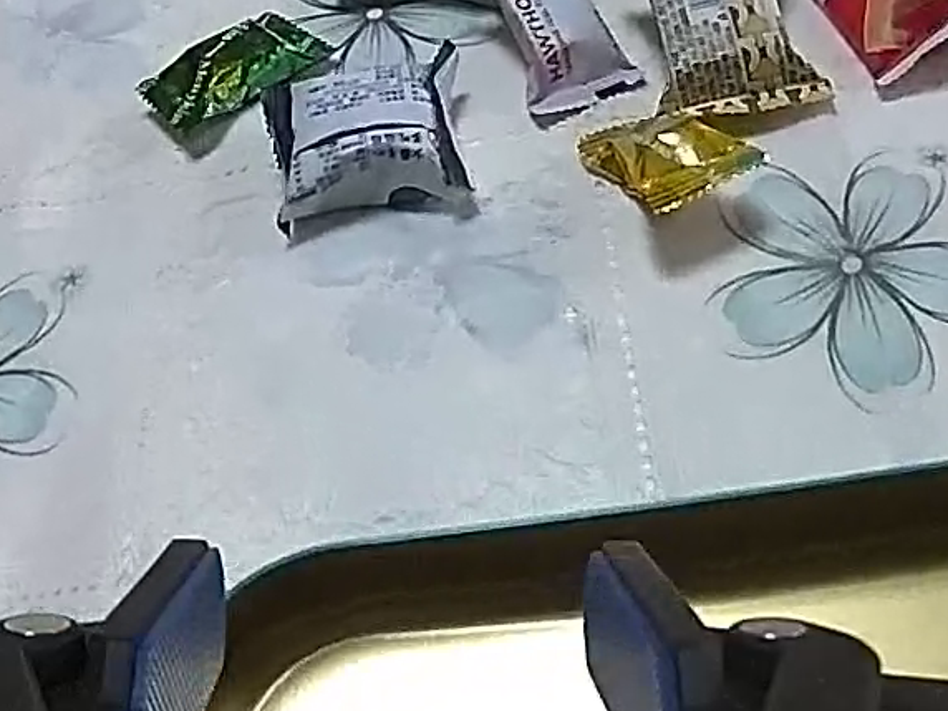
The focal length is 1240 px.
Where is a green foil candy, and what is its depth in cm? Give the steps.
Location: (236, 65)
Opposite edges: (154, 114), (304, 28)
Size in pixels = sqrt((304 - 154)**2 + (114 - 28)**2) = 173 px
Physical size ~ 5.7 cm
Distance from the camera = focal length * physical size / size in pixels = 1240 * 5.7 / 173 = 40.9 cm
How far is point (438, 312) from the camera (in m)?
0.325
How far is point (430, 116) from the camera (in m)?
0.342
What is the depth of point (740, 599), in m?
0.251
